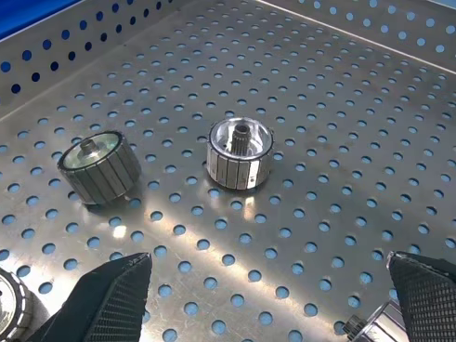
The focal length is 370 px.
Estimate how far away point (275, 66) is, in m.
0.297
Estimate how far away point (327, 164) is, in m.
0.241
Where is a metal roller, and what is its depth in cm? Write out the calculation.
Location: (99, 166)
Edges: (71, 185), (131, 150)
Size in the image = √((131 − 71)² + (185 − 150)²) = 69 px
Physical size ≈ 3.7 cm
Distance from the camera = focal length × physical size / size in the image = 370 × 3.7 / 69 = 19.8 cm
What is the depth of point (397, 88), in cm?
29.1
